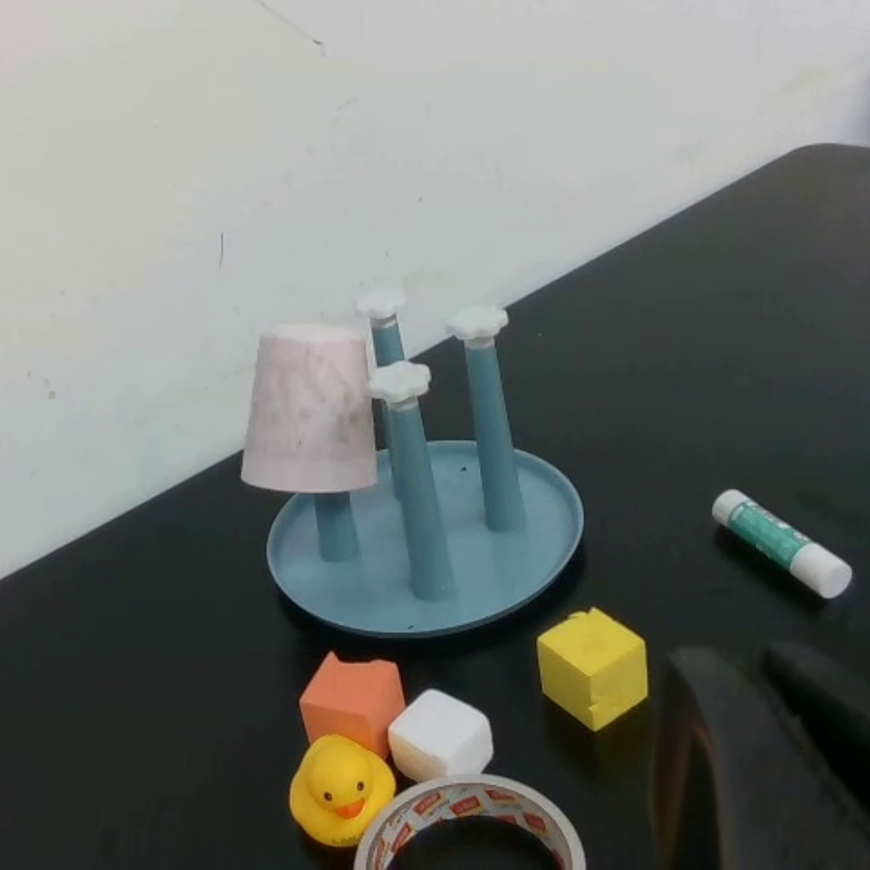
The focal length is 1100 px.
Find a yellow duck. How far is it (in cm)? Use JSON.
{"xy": [343, 783], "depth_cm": 47.6}
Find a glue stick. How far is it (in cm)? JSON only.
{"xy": [794, 551], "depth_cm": 57.9}
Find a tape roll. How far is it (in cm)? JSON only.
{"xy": [448, 798], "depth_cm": 48.1}
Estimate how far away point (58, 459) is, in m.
0.76
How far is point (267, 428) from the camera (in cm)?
60.6
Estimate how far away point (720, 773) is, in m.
0.09
